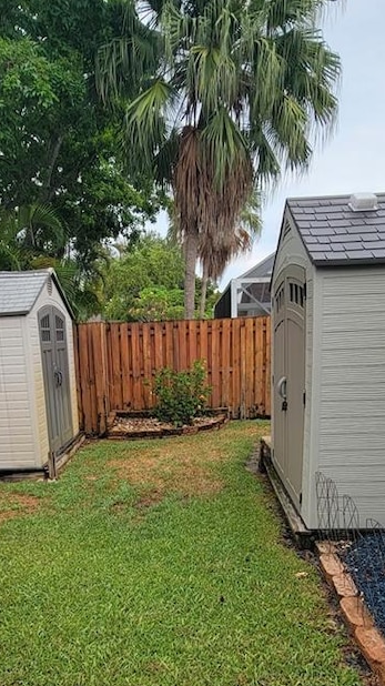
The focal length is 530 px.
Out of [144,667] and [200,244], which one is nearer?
[144,667]

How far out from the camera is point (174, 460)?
6933 mm

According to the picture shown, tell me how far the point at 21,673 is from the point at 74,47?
12.9m

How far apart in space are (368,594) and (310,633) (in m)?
0.50

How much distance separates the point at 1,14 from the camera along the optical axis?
12641mm

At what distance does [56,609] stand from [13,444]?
3493 mm

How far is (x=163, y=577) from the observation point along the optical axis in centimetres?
342

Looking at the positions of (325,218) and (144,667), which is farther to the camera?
(325,218)

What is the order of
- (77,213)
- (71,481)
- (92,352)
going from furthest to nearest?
(77,213), (92,352), (71,481)

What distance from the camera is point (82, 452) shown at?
25.6ft

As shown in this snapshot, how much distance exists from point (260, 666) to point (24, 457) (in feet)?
14.8

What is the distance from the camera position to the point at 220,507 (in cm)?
494

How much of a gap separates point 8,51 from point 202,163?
4.20 m

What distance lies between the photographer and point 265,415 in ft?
33.9

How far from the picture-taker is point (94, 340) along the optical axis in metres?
9.78

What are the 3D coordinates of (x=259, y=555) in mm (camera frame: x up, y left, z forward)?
(-1614, -508, 3779)

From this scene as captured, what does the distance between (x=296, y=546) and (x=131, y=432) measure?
17.4 feet

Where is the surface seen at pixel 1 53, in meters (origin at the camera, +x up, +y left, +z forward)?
(5.19, 3.59, 10.93)

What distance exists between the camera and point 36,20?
12.7 meters

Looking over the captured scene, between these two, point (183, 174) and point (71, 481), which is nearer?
point (71, 481)

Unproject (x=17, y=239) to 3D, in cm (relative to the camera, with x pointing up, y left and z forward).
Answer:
(178, 321, 998)

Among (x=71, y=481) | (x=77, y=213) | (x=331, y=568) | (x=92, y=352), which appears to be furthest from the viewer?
(x=77, y=213)

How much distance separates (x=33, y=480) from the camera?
6155 mm
